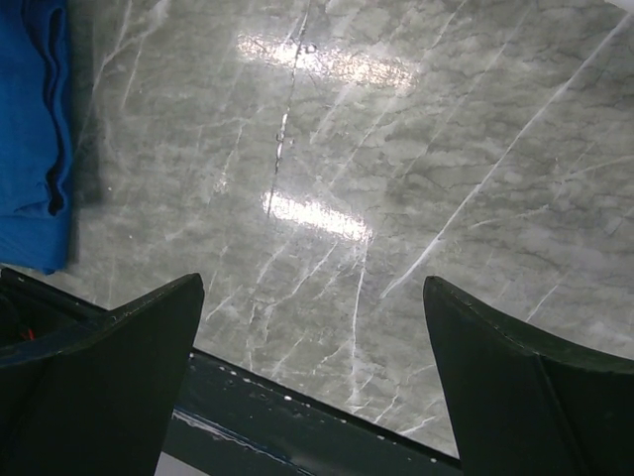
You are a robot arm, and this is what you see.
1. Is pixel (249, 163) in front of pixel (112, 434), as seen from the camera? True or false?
false
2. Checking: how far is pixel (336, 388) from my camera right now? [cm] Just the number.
30.6
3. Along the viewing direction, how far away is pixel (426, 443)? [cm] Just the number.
29.2
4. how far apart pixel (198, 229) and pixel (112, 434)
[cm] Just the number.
23.6
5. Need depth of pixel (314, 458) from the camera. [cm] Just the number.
32.5
